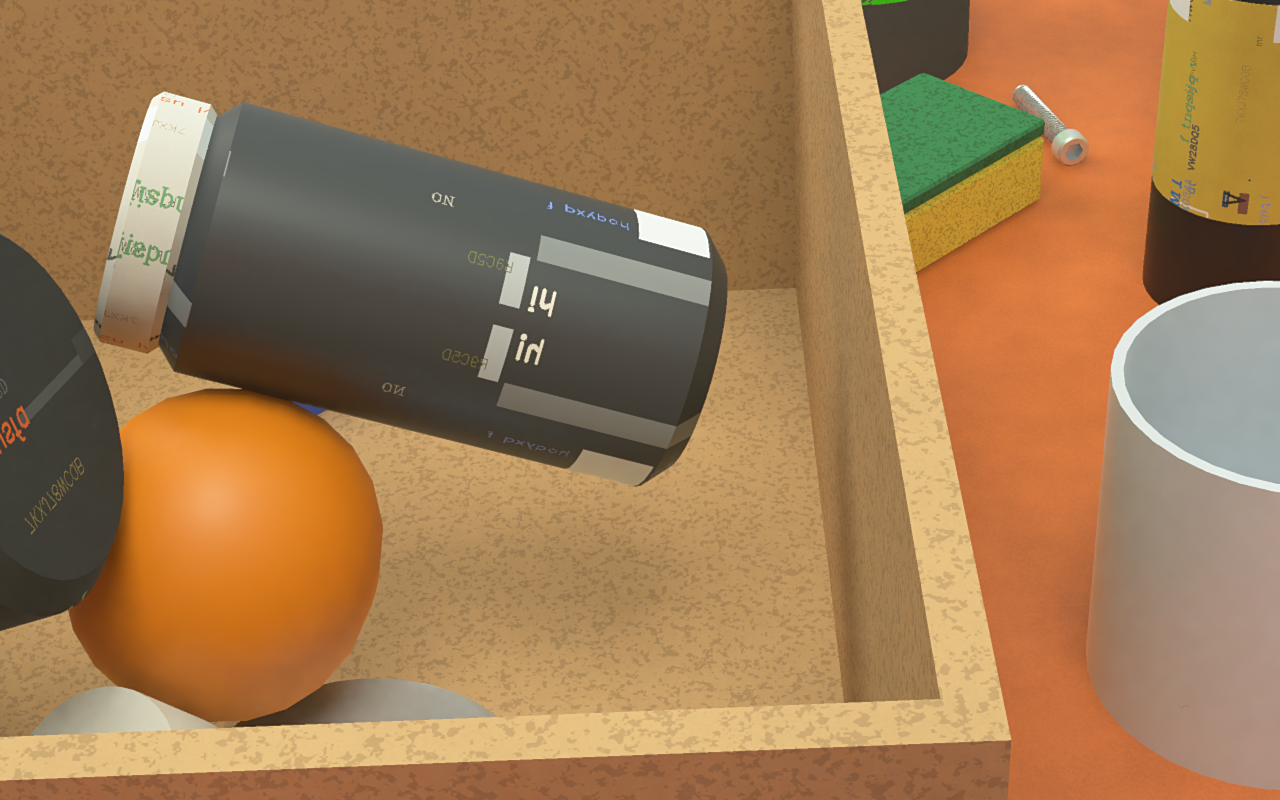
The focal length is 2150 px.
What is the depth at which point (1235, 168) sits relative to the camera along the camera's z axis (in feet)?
2.195

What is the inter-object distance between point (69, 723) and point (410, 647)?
5.03 inches

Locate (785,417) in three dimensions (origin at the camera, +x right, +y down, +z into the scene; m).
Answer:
(0.045, 0.005, 0.670)

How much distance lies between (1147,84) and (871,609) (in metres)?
0.452

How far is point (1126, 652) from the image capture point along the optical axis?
543mm

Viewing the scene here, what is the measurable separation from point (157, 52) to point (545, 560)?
0.209m

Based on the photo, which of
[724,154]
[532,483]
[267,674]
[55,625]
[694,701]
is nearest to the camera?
[267,674]

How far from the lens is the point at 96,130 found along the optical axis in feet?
2.285

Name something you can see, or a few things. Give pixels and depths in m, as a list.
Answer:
- bolt [1055, 131]: 0.799 m

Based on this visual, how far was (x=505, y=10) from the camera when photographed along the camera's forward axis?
2.206ft

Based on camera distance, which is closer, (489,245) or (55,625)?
(489,245)

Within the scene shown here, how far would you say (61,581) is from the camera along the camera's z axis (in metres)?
0.440

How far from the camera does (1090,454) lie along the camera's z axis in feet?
2.138

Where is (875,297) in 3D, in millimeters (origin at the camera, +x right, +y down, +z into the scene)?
(45, -20, 416)

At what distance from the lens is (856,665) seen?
50.9cm

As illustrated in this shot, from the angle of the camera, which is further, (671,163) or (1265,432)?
(671,163)

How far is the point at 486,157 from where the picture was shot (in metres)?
0.702

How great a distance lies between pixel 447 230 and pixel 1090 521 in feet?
0.766
